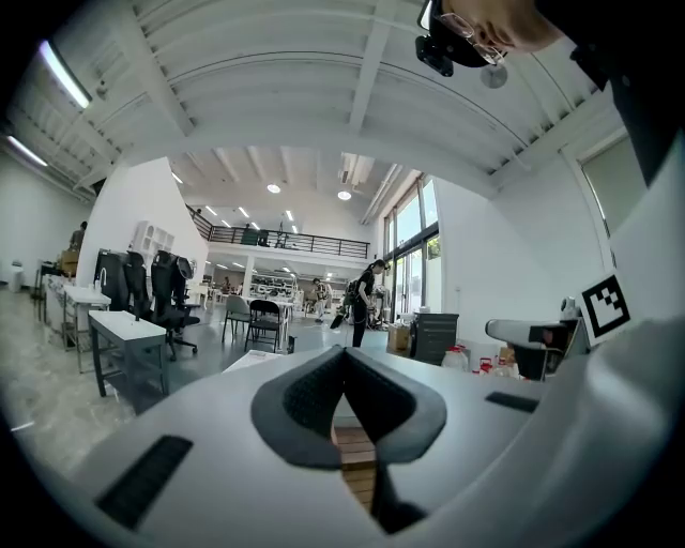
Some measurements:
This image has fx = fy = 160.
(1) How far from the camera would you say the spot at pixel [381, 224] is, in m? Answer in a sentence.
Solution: I'd say 6.34 m.
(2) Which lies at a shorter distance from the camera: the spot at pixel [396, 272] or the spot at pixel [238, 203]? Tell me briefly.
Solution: The spot at pixel [396, 272], it seems.
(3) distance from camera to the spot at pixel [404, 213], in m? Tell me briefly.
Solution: Looks like 5.00 m.
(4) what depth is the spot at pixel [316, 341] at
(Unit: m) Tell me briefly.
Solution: Depth: 3.03 m.
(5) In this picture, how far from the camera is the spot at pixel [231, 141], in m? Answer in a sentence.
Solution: Its depth is about 1.14 m.
